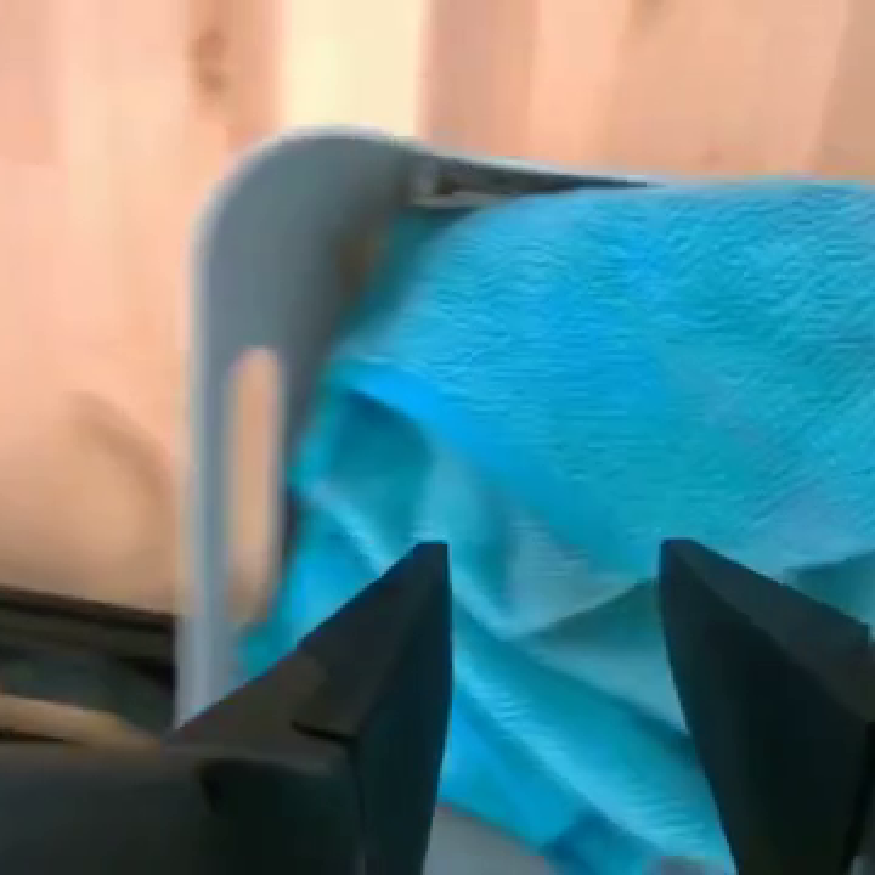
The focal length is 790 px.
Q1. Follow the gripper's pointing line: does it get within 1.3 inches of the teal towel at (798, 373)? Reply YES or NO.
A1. NO

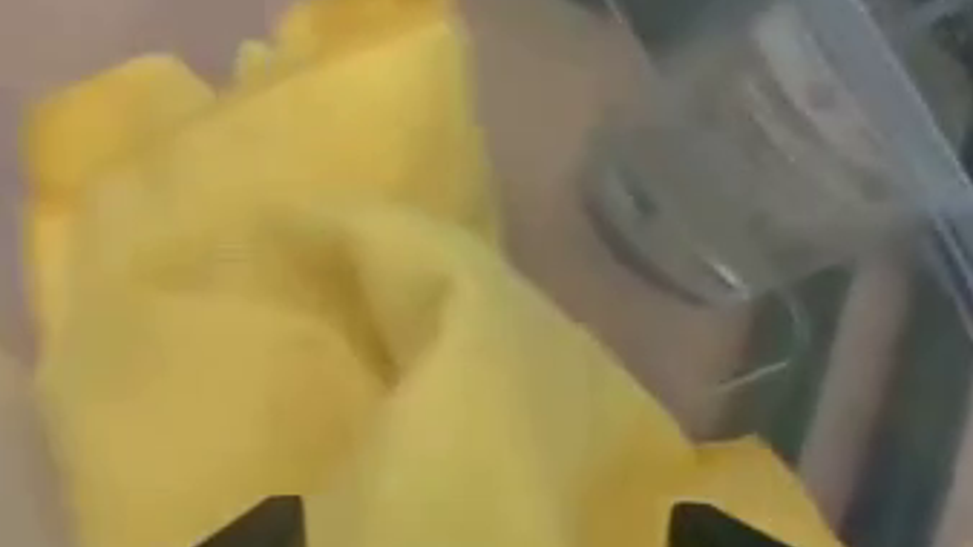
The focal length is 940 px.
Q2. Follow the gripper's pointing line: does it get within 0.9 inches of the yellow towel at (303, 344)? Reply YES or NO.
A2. NO

